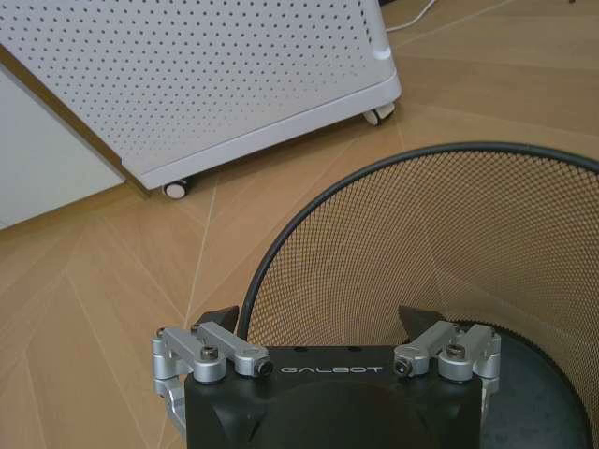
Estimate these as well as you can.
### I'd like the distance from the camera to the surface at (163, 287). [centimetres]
67.1 cm

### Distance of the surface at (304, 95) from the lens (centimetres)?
61.7 cm

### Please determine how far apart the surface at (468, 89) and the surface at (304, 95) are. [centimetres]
29.8 cm

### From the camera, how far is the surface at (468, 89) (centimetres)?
65.7 cm

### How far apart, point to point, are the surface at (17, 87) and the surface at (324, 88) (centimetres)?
51.7 cm

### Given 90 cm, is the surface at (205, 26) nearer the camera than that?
Yes

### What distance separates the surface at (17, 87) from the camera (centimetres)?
61.7 cm

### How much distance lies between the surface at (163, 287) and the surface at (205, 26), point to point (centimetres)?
43.8 cm

